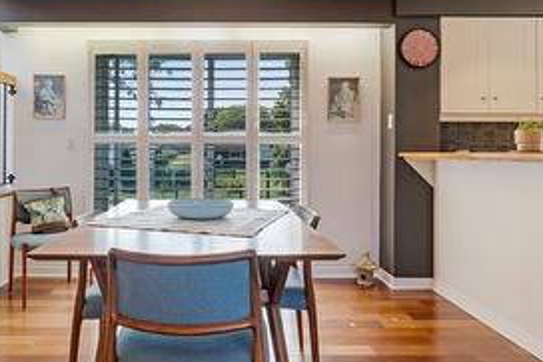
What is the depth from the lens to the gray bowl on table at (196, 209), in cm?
234.4
